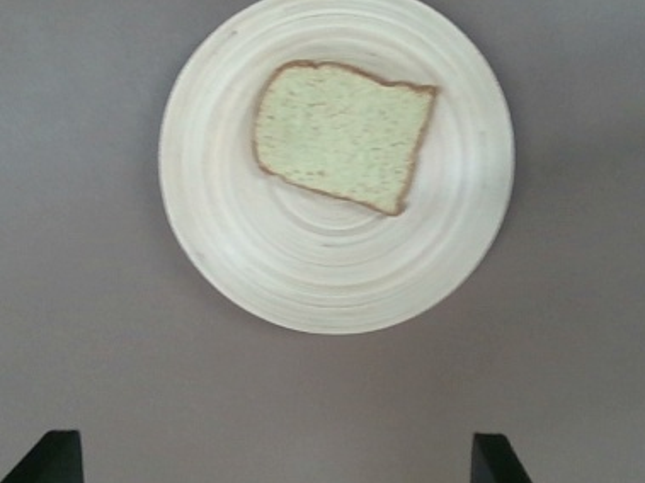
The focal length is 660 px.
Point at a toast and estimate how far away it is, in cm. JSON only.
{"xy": [344, 136], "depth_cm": 57.0}
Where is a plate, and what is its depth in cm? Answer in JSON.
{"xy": [228, 216], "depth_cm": 59.3}
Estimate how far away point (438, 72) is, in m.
0.56
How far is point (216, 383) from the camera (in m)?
0.65
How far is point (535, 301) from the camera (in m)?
0.64
